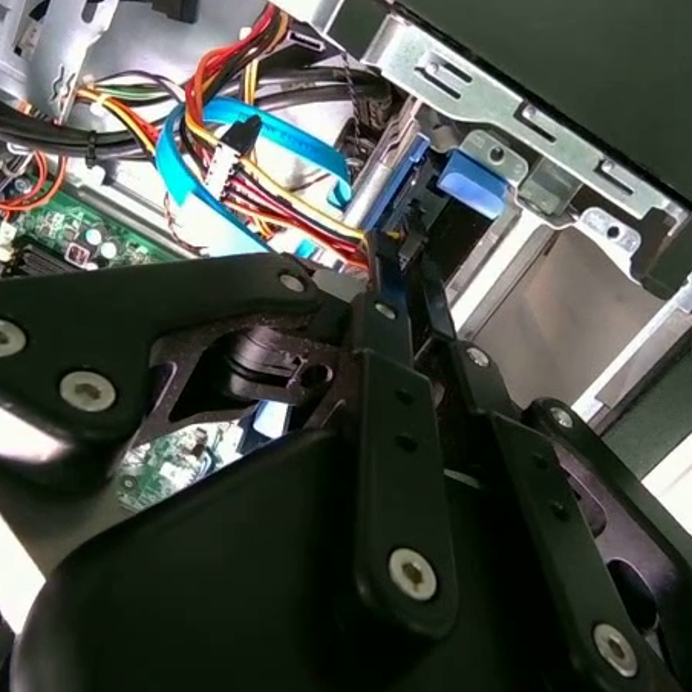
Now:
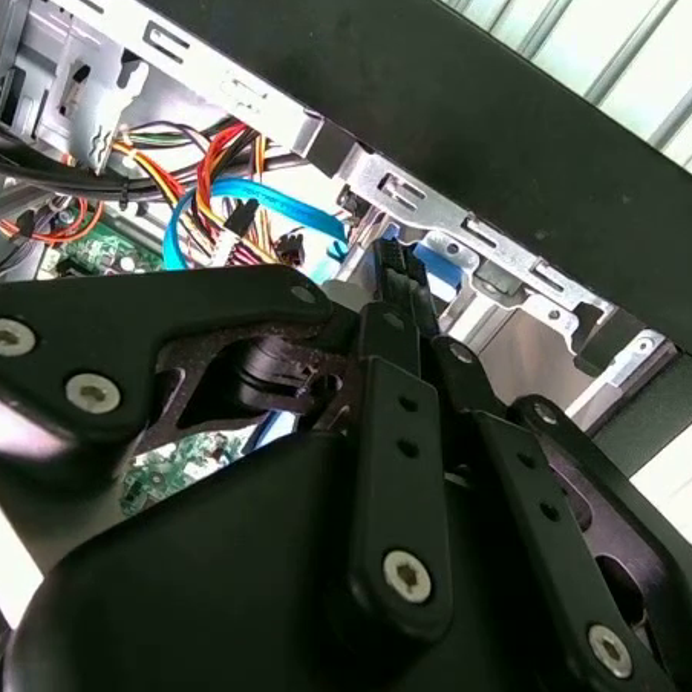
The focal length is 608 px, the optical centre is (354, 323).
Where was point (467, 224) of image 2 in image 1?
[521, 113]
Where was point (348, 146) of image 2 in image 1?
[379, 19]
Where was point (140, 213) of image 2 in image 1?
[107, 181]
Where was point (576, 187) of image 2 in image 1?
[656, 57]
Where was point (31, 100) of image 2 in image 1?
out of view
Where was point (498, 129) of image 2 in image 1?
out of view
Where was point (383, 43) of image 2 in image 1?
out of view
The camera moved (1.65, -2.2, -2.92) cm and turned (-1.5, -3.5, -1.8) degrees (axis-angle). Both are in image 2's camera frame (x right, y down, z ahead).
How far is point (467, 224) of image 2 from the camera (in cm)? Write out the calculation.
In image 1: (521, 113)
Lens distortion: small
Without the rotation = (521, 113) rotated by (1.5, 3.5, 1.8) degrees = (570, 97)
Parallax in y = 97 − 224 = -127 px
Pixels from centre = 97 − 323 = -226 px
Depth = (focal length × move down − pixels from centre × move ahead) / parallax = (608 × (-2.2) − (-226) × (-2.92)) / (-127) = (-1337.6 − 659.92) / (-127) = -1997.52 / (-127) = 15.7 cm
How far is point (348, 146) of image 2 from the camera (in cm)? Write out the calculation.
In image 1: (379, 19)
Lens distortion: small
Without the rotation = (379, 19) rotated by (1.5, 3.5, 1.8) degrees = (427, -1)
Parallax in y = -1 − 146 = -147 px
Pixels from centre = -1 − 323 = -324 px
Depth = (focal length × move down − pixels from centre × move ahead) / parallax = (608 × (-2.2) − (-324) × (-2.92)) / (-147) = (-1337.6 − 946.08) / (-147) = -2283.68 / (-147) = 15.5 cm
